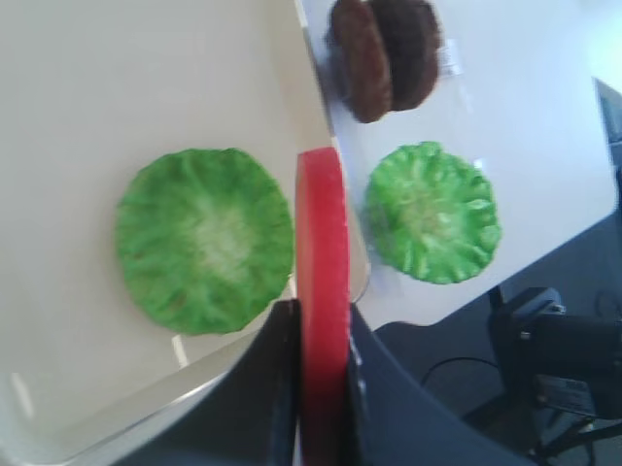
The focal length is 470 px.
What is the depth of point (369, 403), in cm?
7.4
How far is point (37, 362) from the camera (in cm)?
26.8
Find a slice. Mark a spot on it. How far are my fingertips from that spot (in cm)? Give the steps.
Where the fingertips would meet: at (316, 321), depth: about 12.1 cm
Slice: at (204, 232), depth: about 30.6 cm
Forward = object depth - fingertip depth = 30.6 - 12.1 = 18.5 cm
Right of the fingertips: about -7.0 cm
Down from the fingertips: about -1.5 cm
Distance = sqrt(forward^2 + right^2 + down^2) = sqrt(18.5^2 + (-7.0)^2 + (-1.5)^2) = 19.8 cm
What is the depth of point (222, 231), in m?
0.312
